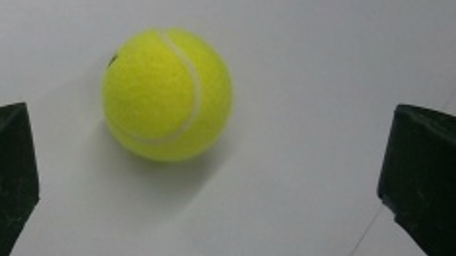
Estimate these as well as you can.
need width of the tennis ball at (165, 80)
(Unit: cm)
6.1 centimeters
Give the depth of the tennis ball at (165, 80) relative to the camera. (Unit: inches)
About 7.3 inches.
